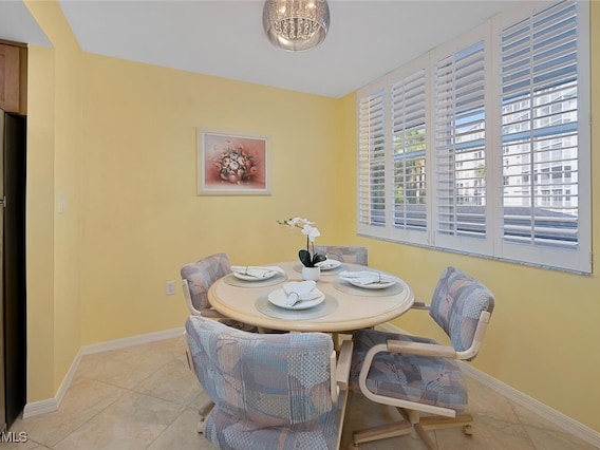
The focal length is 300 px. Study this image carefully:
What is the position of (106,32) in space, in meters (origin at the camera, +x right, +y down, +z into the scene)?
(-1.43, -1.42, 2.18)

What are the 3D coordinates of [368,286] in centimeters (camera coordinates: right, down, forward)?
(37, 34, 165)

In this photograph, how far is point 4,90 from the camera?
1.68 m

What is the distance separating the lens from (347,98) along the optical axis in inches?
140

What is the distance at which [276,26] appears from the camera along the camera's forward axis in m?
1.68

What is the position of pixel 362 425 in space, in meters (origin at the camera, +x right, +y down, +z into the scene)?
(0.35, 1.13, 1.71)

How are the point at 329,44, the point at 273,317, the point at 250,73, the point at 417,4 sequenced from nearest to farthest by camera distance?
the point at 273,317
the point at 417,4
the point at 329,44
the point at 250,73

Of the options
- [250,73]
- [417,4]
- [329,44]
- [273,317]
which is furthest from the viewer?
[250,73]

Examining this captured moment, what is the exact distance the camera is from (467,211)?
2268 millimetres

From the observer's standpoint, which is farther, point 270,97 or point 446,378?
point 270,97

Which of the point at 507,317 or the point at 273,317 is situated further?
the point at 507,317

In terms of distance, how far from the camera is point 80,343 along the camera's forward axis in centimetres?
244

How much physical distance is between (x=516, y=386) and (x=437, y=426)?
2.38 ft

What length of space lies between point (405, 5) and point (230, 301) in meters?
2.11

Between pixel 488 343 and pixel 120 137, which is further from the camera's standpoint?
pixel 120 137

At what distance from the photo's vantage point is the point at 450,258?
2.40 meters

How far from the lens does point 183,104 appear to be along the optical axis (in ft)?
9.24

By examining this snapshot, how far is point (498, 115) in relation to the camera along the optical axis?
204 cm

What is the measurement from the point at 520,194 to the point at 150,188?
2.87 metres

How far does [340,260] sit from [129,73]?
2.47m

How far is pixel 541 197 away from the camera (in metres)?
1.82

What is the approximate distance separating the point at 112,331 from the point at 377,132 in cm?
314

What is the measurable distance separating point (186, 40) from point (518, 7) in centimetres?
229
